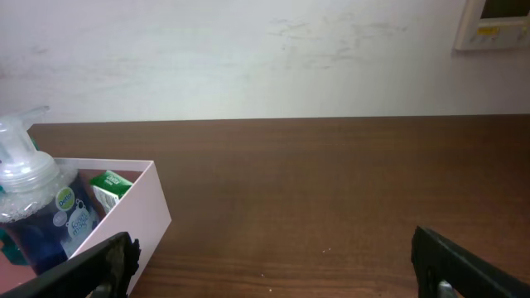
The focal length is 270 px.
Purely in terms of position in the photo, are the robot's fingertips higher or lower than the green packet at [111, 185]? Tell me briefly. In the photo, the robot's fingertips appear lower than the green packet at [111, 185].
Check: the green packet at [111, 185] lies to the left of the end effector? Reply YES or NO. YES
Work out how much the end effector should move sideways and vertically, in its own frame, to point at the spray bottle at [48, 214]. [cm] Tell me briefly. Shift 20.0 cm to the left and 8.8 cm down.
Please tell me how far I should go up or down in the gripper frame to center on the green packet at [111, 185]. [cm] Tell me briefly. The gripper should go 7.8 cm down.
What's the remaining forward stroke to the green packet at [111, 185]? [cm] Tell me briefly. About 16.0 cm.
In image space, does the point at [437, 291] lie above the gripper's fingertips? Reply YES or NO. NO.
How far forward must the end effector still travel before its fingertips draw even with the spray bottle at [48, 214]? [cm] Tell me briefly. 12.6 cm forward.
